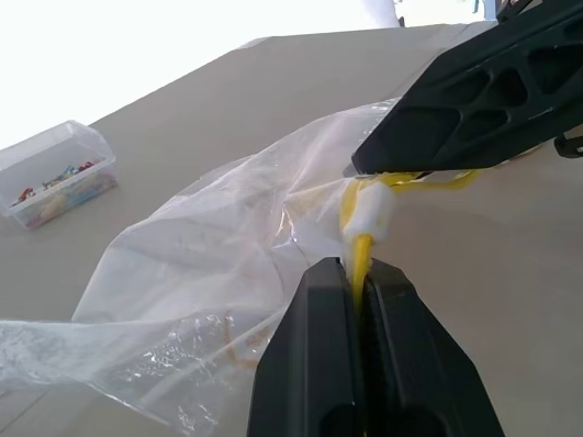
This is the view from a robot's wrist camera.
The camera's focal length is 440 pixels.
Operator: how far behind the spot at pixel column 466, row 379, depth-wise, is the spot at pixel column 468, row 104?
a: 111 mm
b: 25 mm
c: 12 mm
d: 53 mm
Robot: b
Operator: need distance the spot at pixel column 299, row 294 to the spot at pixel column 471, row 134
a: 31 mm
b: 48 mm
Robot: b
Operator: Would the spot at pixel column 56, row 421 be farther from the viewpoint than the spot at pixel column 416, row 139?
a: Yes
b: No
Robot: a
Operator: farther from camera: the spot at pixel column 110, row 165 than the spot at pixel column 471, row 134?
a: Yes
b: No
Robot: a
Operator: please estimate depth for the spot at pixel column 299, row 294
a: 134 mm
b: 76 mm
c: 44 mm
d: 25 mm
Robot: b
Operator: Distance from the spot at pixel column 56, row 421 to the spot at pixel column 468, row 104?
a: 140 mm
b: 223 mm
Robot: b
